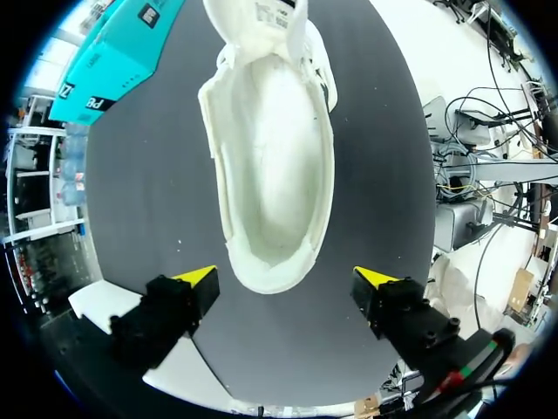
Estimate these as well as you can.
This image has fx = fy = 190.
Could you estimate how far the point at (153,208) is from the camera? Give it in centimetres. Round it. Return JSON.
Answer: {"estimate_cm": 22}
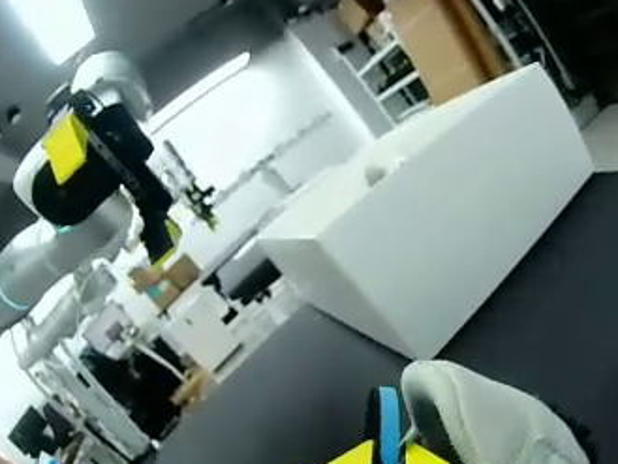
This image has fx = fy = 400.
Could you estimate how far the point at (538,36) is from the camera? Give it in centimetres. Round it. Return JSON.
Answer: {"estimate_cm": 259}
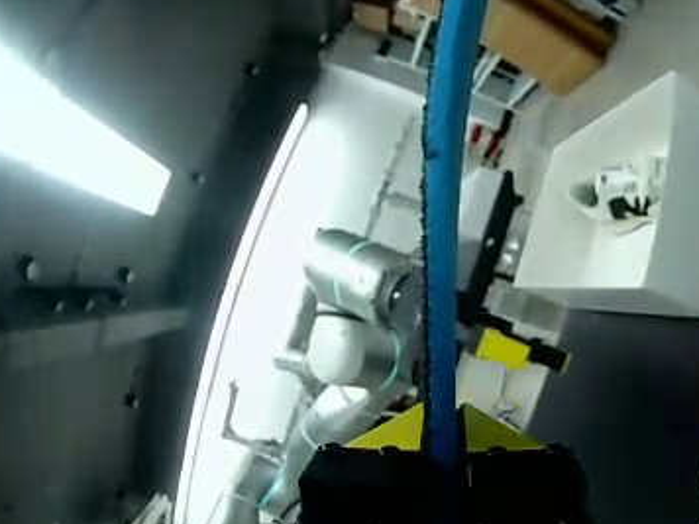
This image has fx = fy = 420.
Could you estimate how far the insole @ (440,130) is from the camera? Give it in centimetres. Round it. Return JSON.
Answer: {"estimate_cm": 8}
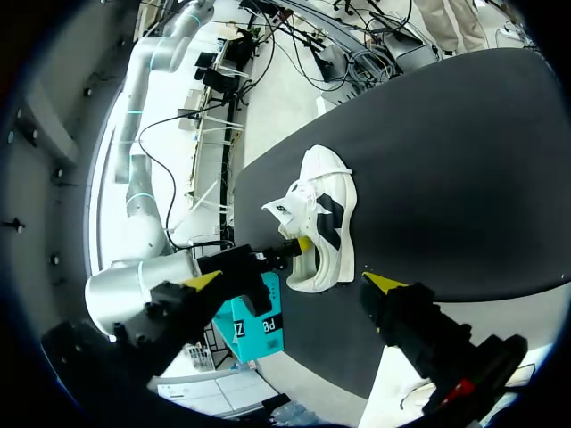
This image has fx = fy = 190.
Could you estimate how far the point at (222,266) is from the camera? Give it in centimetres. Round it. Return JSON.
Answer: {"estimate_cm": 23}
